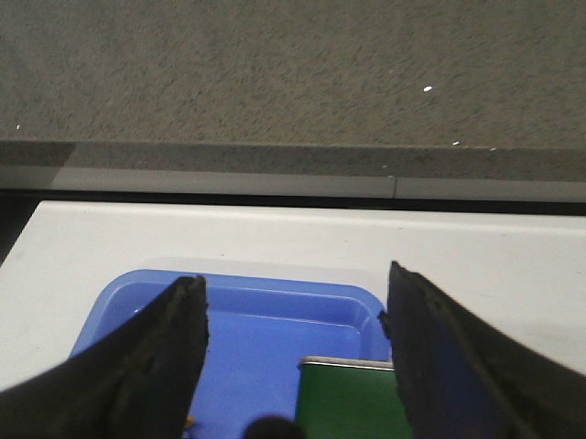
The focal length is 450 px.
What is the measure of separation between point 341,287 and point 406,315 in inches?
11.29

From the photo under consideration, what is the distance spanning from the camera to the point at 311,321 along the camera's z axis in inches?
15.88

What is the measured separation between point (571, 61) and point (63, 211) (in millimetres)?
568

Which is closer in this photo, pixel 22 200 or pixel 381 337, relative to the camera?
pixel 381 337

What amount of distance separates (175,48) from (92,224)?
0.231 metres

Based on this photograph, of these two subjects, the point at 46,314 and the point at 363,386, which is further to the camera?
the point at 46,314

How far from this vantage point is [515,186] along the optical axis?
427 mm

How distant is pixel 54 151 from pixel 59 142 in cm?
2.0

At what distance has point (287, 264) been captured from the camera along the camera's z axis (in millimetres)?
445

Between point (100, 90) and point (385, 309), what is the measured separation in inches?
15.30

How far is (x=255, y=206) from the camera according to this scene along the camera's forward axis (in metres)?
0.504

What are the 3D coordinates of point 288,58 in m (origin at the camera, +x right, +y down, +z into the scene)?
(-0.005, -0.159, 0.507)

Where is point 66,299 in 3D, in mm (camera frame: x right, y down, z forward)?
(-225, 99, 448)

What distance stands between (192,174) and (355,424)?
0.292m

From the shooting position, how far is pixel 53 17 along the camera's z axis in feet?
2.079

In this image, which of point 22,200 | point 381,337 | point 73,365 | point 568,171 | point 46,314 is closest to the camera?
point 73,365

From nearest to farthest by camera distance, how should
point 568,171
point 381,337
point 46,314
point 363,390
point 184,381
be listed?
1. point 184,381
2. point 363,390
3. point 381,337
4. point 568,171
5. point 46,314

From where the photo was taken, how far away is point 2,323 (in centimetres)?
44.0

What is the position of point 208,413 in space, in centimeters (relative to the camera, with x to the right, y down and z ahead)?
(-6.9, 17.4, 36.6)

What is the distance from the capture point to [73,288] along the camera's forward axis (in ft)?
1.493

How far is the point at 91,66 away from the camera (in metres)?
0.543

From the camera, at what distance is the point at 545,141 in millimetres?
386

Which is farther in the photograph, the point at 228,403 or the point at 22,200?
the point at 22,200
